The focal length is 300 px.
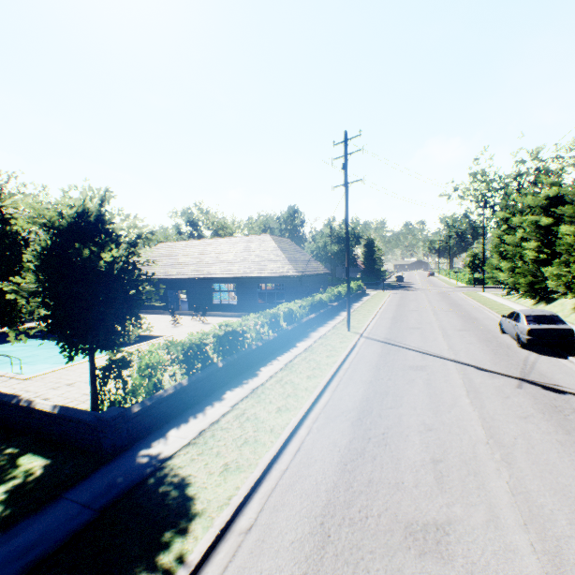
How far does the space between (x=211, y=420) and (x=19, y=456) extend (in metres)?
4.27

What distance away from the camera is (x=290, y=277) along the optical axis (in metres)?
26.0

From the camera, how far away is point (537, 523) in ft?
15.3

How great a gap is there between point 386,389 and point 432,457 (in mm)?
3616

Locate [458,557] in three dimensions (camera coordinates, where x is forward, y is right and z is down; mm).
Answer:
(4173, 2398, 3793)

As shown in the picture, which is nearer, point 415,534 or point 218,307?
point 415,534

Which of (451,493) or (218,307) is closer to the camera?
(451,493)

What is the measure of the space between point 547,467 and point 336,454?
415 cm

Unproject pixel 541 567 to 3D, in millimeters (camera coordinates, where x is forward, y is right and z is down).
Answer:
(3995, 3426, 3771)

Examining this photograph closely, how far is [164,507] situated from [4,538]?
7.61ft

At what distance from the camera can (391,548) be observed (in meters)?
4.35

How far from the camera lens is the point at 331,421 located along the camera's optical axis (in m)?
8.00

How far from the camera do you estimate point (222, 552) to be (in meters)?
4.43

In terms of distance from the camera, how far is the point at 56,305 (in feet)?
25.1

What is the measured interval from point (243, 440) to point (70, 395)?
7.16 m

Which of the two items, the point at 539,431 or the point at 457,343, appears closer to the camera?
the point at 539,431

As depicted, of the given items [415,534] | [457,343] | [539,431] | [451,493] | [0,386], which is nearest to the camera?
[415,534]

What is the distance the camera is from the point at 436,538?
4.48 metres

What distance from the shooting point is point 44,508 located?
5.26 metres

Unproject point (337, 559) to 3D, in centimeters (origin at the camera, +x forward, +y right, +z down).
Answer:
(423, 71, 385)

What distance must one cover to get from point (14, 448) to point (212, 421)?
463cm

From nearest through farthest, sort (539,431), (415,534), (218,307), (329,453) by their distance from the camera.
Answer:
(415,534) → (329,453) → (539,431) → (218,307)

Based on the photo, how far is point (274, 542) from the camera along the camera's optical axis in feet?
14.9
